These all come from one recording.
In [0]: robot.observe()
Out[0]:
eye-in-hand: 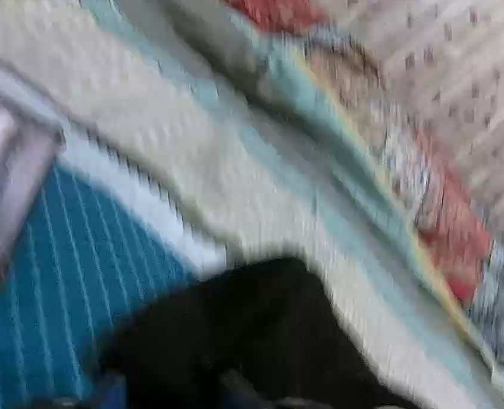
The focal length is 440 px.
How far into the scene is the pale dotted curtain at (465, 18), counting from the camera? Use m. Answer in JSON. {"answer_m": 1.273}
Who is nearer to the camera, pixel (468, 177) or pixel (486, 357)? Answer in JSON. {"answer": "pixel (486, 357)"}
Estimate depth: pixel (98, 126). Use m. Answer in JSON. {"answer_m": 0.327}
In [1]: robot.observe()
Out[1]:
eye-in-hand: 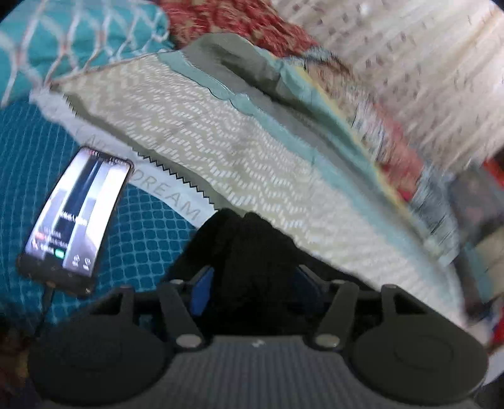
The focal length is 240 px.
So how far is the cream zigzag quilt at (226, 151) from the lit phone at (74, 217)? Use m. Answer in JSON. {"answer_m": 0.247}
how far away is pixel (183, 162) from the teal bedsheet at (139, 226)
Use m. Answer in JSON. {"answer_m": 0.114}
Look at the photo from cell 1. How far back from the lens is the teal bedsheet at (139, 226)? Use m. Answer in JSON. {"answer_m": 0.197}
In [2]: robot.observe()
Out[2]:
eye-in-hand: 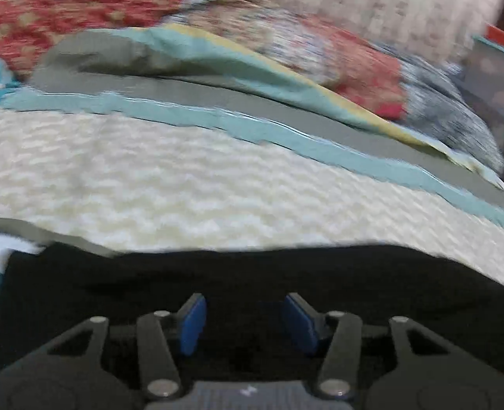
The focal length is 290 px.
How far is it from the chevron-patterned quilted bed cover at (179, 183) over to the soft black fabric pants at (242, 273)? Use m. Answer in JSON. {"answer_m": 0.142}
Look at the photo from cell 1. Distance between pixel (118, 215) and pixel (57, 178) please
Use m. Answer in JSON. {"answer_m": 0.080}
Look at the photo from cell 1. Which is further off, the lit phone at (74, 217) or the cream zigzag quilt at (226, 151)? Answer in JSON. {"answer": "cream zigzag quilt"}
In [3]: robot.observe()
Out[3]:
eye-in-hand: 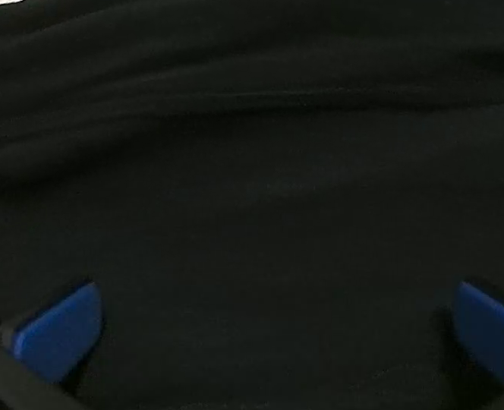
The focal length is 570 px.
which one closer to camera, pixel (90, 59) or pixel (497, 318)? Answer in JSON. {"answer": "pixel (497, 318)"}
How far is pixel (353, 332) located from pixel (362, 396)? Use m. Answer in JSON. {"answer_m": 0.019}
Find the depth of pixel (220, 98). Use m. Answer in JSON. {"answer_m": 0.192}
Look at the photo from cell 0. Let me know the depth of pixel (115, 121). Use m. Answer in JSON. {"answer_m": 0.355}
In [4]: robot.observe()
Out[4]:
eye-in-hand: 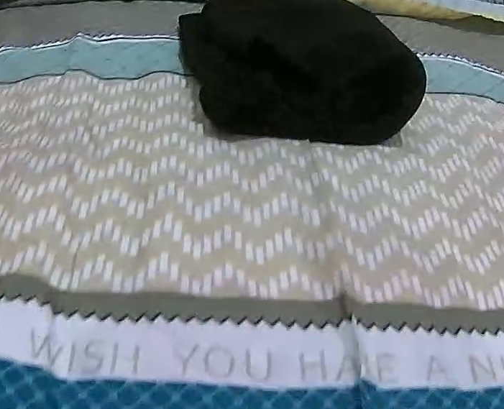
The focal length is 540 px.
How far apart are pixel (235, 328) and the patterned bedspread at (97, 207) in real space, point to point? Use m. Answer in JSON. {"answer_m": 0.144}
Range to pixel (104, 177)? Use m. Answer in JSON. {"answer_m": 0.412}
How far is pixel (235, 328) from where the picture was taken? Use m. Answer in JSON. {"answer_m": 0.318}
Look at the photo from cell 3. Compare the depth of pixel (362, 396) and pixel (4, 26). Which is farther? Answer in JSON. {"answer": "pixel (4, 26)"}
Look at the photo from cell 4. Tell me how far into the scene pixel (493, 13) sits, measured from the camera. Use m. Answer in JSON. {"answer_m": 0.721}
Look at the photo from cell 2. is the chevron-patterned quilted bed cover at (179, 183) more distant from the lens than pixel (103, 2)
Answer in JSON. {"answer": false}
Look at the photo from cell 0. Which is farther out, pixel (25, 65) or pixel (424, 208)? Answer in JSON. {"answer": "pixel (424, 208)"}
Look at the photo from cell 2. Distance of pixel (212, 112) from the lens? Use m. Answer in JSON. {"answer_m": 0.492}
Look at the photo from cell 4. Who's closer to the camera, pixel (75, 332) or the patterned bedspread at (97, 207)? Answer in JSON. {"answer": "pixel (75, 332)"}
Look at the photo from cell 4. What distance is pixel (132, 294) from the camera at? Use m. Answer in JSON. {"answer_m": 0.330}
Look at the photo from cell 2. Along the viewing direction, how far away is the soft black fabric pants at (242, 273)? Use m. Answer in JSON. {"answer_m": 0.223}
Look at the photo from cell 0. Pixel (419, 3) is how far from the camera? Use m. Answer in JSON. {"answer_m": 1.276}
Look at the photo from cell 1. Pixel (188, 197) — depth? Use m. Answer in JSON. {"answer_m": 0.249}
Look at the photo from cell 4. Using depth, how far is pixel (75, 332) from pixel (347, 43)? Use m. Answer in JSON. {"answer_m": 0.330}
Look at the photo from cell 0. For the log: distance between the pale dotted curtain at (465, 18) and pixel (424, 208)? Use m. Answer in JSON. {"answer_m": 0.864}
